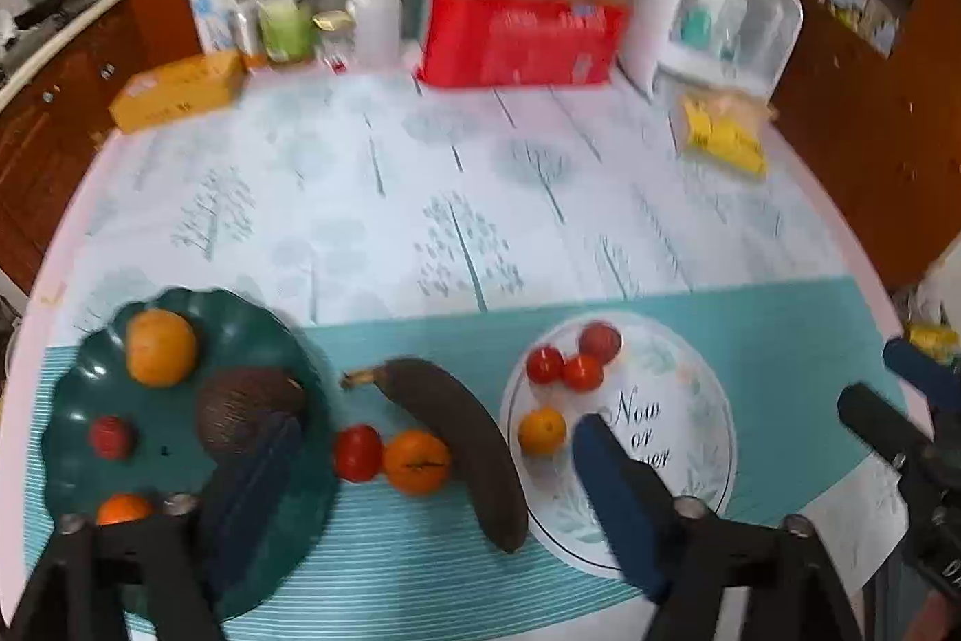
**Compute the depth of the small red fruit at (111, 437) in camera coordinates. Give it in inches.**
approximately 8.5 in

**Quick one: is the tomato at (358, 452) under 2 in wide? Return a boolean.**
true

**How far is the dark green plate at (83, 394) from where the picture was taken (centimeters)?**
approximately 24.0 cm

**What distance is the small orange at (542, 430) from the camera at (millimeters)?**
approximately 238 mm

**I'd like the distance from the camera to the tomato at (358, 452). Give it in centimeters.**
approximately 23.1 cm

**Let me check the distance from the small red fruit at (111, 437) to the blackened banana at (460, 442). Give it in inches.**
approximately 9.2 in

